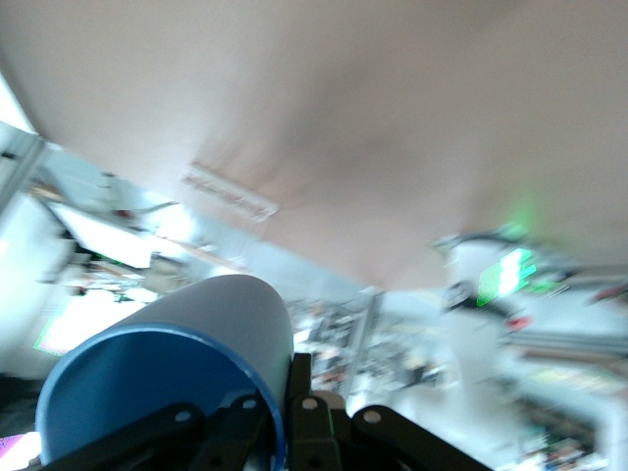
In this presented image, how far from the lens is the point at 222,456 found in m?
0.088

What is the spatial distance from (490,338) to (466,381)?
8.8 centimetres

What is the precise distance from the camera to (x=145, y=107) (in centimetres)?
68.9

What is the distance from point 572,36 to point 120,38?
553 mm

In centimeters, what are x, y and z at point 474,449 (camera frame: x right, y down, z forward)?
(23.9, 32.2, 56.9)

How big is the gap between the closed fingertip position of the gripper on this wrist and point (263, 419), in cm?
5.2

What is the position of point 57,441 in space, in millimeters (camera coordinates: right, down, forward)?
(-88, 69, 128)

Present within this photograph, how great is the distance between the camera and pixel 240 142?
2.295 ft

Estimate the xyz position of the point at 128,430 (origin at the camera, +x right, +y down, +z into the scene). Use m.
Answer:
(-0.052, 0.053, 0.104)

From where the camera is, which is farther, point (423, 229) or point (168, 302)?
point (423, 229)

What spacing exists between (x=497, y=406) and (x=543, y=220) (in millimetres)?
314

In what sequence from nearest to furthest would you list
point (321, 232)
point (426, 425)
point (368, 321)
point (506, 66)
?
point (506, 66), point (426, 425), point (321, 232), point (368, 321)

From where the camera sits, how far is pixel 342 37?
41.1 cm

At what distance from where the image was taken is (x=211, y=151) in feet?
2.525

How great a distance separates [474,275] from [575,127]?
14.00 inches

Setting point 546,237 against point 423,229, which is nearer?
point 546,237

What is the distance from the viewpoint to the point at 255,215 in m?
1.014

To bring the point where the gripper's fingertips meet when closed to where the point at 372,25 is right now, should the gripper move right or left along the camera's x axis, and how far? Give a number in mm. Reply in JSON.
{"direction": "right", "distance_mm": 68}

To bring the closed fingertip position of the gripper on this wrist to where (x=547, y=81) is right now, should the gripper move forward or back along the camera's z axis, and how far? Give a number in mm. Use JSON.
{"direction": "forward", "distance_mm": 215}

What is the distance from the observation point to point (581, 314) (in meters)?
0.762

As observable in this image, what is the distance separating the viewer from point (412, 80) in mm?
435

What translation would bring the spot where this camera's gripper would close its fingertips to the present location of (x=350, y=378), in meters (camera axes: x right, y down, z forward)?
(0.130, 0.431, 1.152)

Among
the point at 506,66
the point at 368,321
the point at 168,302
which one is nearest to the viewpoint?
the point at 168,302

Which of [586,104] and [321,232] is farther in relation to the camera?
[321,232]

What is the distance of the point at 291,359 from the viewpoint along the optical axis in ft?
0.520

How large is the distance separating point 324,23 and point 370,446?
0.412 metres

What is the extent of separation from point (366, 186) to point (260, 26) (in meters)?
0.344
